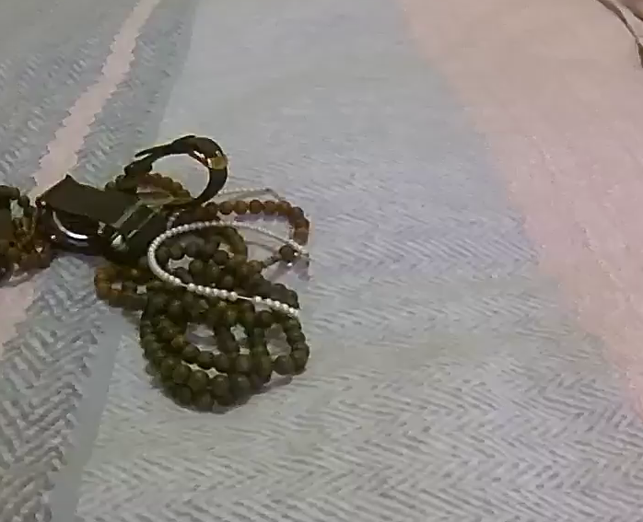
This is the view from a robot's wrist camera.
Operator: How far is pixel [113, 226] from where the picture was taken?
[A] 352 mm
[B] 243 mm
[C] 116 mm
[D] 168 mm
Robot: A
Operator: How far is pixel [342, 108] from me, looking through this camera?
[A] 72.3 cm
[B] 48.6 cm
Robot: B
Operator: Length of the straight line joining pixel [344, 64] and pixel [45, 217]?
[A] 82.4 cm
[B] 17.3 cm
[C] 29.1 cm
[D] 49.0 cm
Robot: C
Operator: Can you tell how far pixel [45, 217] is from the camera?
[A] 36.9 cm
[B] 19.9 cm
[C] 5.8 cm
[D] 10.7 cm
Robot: A
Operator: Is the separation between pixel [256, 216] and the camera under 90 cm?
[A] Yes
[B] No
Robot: A
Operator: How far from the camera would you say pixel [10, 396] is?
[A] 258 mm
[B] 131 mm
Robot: A
